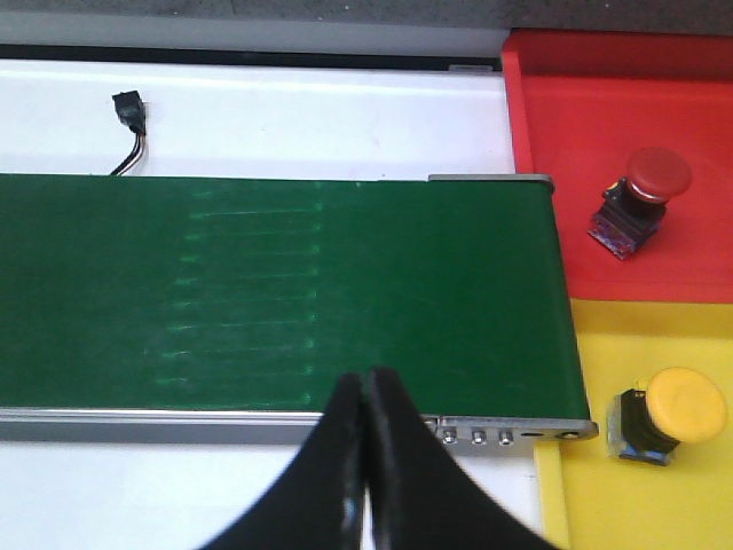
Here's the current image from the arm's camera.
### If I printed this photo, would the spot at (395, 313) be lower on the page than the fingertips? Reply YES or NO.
NO

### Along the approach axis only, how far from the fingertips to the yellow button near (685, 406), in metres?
0.137

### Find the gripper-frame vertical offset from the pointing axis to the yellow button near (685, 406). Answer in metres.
0.092 down

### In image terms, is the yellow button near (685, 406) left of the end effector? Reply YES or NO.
NO

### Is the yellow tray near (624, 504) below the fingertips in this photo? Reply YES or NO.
YES

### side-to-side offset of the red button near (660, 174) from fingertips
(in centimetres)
17.7 to the right

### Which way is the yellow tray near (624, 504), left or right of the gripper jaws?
right

